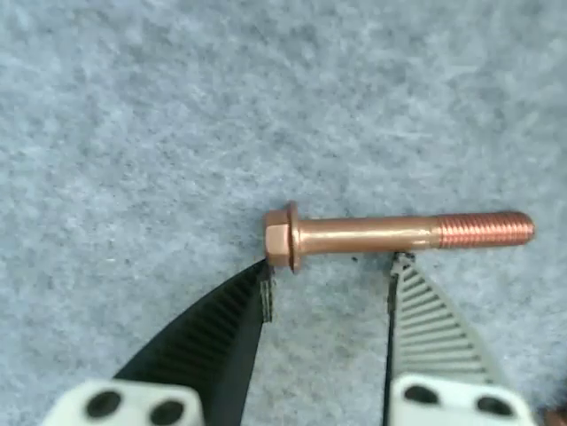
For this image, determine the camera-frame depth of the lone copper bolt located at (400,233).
The lone copper bolt located at (400,233) sits about 11.2 cm away.
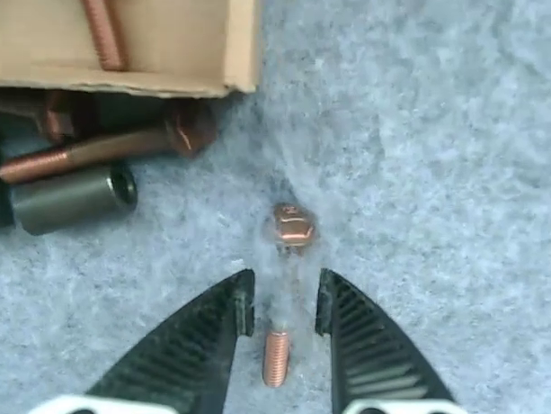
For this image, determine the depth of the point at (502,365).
The point at (502,365) sits about 15.3 cm away.
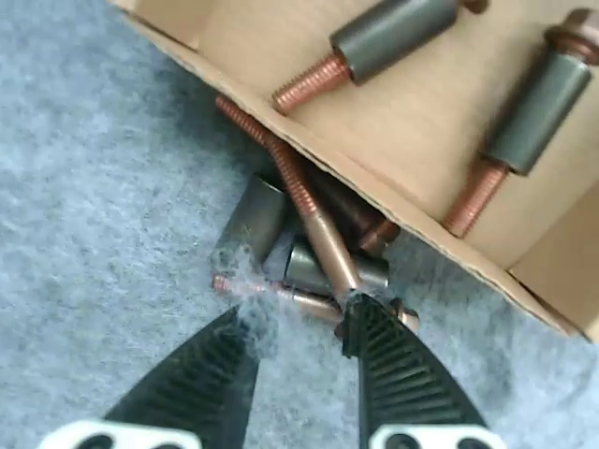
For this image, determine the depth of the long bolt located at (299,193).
The long bolt located at (299,193) sits about 13.2 cm away.
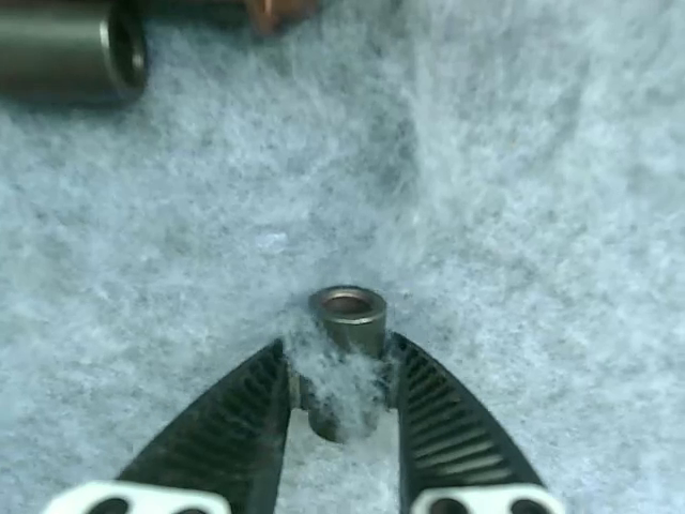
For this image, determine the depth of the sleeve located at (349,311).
The sleeve located at (349,311) sits about 10.7 cm away.
